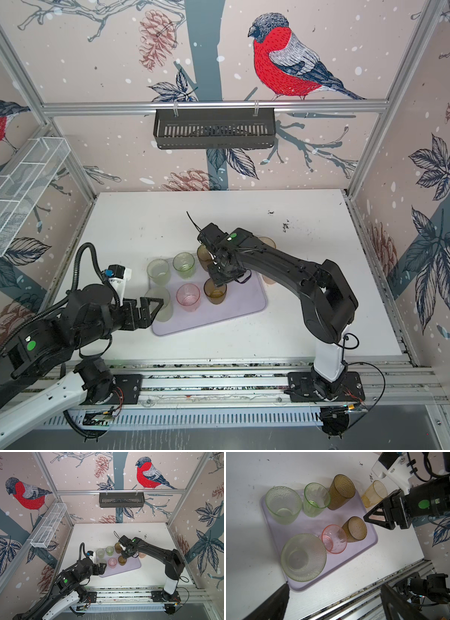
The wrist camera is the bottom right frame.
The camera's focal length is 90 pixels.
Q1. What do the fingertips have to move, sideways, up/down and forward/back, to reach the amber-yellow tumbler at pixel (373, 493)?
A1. 161 millimeters right, 53 millimeters up and 340 millimeters forward

